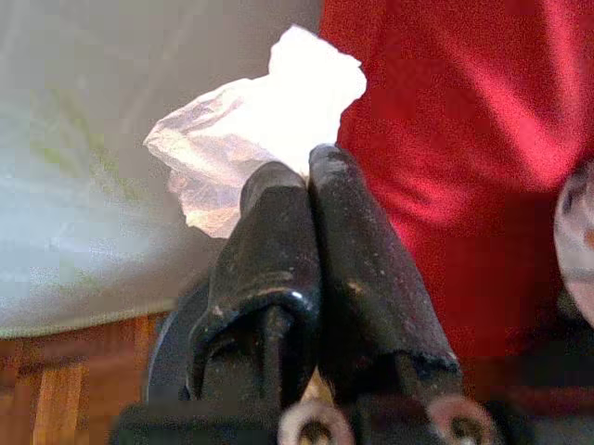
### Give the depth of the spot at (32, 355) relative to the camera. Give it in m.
0.771 metres from the camera.

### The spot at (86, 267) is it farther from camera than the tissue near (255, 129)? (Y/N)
Y.

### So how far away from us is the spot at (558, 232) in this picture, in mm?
Close to 323 millimetres.

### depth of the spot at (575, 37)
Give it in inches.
The camera is 7.1 inches from the spot at (575, 37).

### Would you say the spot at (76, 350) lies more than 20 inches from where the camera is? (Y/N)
Y.

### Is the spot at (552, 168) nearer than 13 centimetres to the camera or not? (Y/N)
N.

